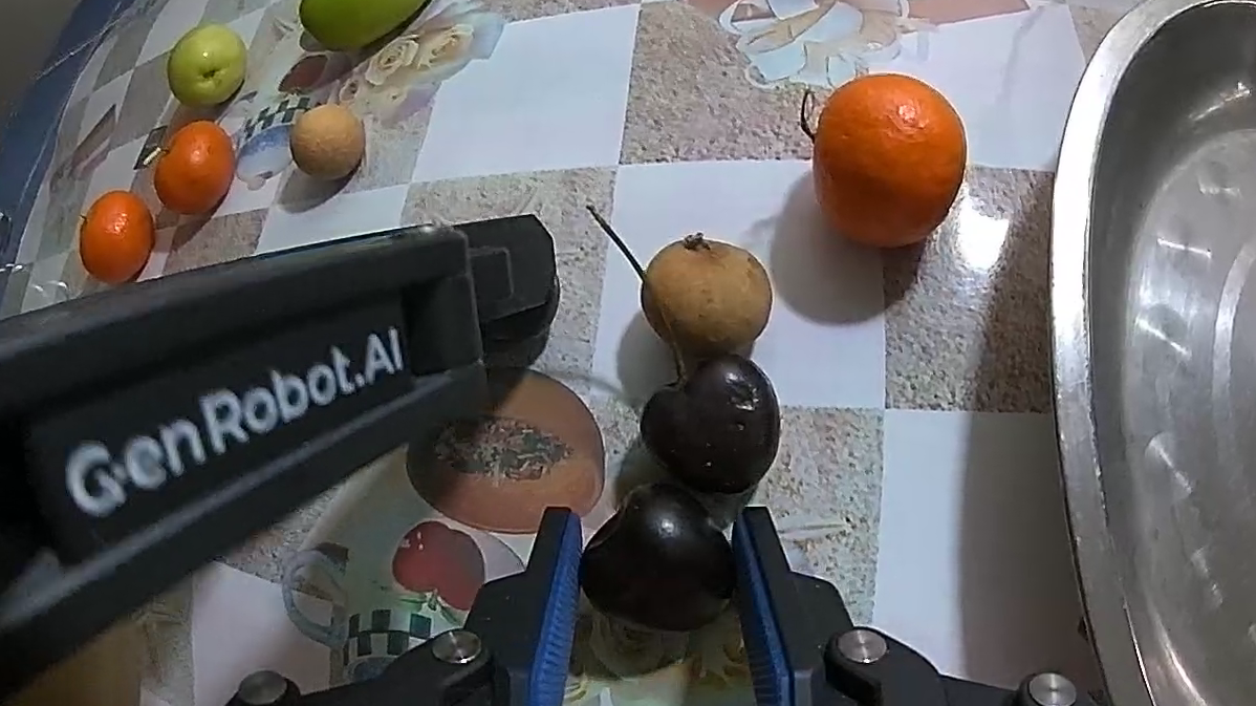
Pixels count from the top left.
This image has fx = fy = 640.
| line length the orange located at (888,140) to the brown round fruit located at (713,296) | 0.05 metres |
